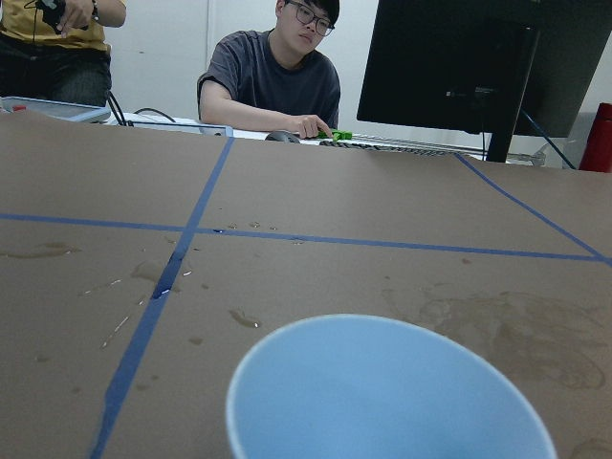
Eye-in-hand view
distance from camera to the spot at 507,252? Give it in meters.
0.424 meters
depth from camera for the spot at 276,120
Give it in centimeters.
128.8 centimeters
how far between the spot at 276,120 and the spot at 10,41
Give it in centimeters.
110.2 centimeters
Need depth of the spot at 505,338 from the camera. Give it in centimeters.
29.0 centimeters
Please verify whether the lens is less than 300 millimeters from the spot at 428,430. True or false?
True
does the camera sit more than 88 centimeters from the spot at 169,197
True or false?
False
